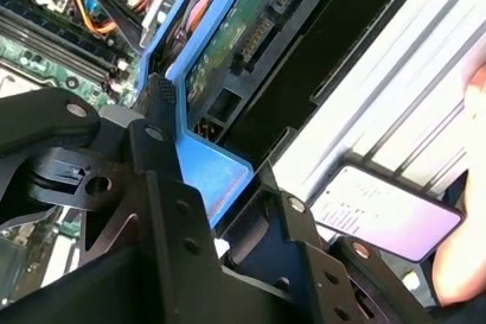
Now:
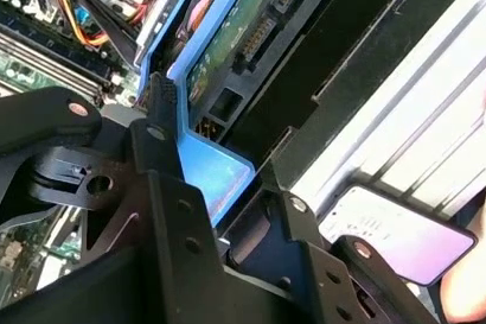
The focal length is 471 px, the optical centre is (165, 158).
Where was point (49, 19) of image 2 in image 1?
[60, 9]
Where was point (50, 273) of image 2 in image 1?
[60, 253]
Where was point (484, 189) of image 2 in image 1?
[465, 171]
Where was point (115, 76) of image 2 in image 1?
[121, 62]
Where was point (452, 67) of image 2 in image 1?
[435, 51]
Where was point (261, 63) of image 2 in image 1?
moved
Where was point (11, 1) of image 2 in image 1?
out of view
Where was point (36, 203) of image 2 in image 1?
on the gripper
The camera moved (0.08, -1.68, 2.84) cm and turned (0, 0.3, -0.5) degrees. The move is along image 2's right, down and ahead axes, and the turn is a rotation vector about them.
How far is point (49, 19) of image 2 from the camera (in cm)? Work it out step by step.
Match in image 1: (60, 9)
Lens distortion: small
With the camera's turn undone = (60, 9) rotated by (0, -0.3, 0.5) degrees = (59, 8)
Parallax in y = 8 - 19 = -11 px
Pixels from centre = 8 - 158 = -150 px
Depth = (focal length * move down - pixels from centre * move ahead) / parallax = (471 * (-1.68) - (-150) * 2.84) / (-11) = (-791.28 - (-426)) / (-11) = -365.28 / (-11) = 33.2 cm
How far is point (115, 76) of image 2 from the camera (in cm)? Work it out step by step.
Match in image 1: (121, 62)
Lens distortion: small
With the camera's turn undone = (121, 62) rotated by (0, -0.3, 0.5) degrees = (119, 62)
Parallax in y = 62 - 76 = -14 px
Pixels from centre = 62 - 158 = -96 px
Depth = (focal length * move down - pixels from centre * move ahead) / parallax = (471 * (-1.68) - (-96) * 2.84) / (-14) = (-791.28 - (-272.64)) / (-14) = -518.64 / (-14) = 37.0 cm
